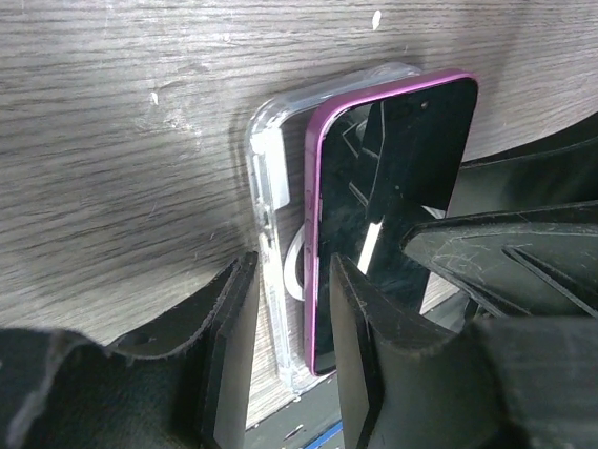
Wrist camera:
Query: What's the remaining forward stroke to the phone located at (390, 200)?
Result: 2 centimetres
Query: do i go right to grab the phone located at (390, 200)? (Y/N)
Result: Y
